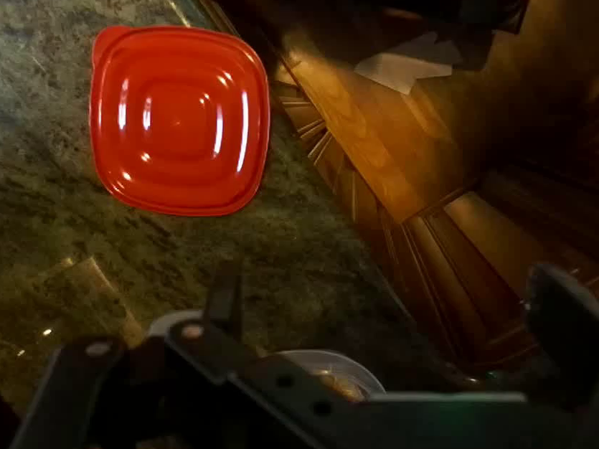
Query: camera to the orange lid at (180, 120) distance pls
Tell me briefly.
Result: 464 mm or so.
Query: camera to point (329, 77) distance pls
Tell me briefly.
Result: 1242 mm or so.
Query: camera to point (0, 215) distance pls
Tell me briefly.
Result: 517 mm or so.
Query: camera to point (526, 171) distance pls
Tell me briefly.
Result: 1042 mm or so.
Query: camera to point (115, 194) distance pls
Tell me briefly.
Result: 484 mm or so.
Query: camera to point (389, 110) distance pls
Tell me briefly.
Result: 1251 mm or so.
Query: Determine whether point (31, 163) is located at a distance greater than 940 mm from the camera.
Result: No
Query: Need depth of point (397, 57) from the camera. Answer in a sentence.
Result: It's about 1223 mm away.
